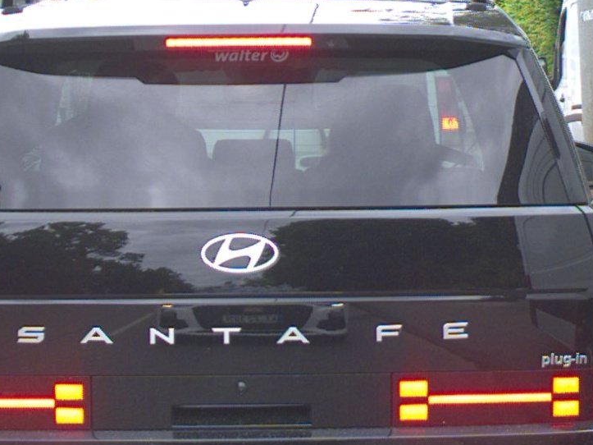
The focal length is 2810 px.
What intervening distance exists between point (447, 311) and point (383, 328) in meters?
0.14

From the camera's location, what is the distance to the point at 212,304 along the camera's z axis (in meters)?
5.91

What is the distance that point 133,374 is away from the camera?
6.03 m

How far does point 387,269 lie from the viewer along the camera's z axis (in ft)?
19.6

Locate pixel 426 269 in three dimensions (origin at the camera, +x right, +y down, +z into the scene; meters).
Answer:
(0.28, 0.10, 6.02)

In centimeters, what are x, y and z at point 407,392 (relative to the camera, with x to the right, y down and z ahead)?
(24, 36, 606)

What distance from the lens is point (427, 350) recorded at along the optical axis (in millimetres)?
6051

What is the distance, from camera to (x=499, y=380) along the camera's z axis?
19.7 ft

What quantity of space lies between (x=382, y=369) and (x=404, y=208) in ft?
1.14

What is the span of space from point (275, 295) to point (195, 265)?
183mm

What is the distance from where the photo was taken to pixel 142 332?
240 inches

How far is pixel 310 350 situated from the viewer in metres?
5.82

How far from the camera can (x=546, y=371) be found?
611cm

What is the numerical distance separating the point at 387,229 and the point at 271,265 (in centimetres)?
28

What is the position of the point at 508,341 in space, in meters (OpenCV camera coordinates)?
(0.45, 0.25, 6.01)

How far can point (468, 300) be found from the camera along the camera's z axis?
5991mm
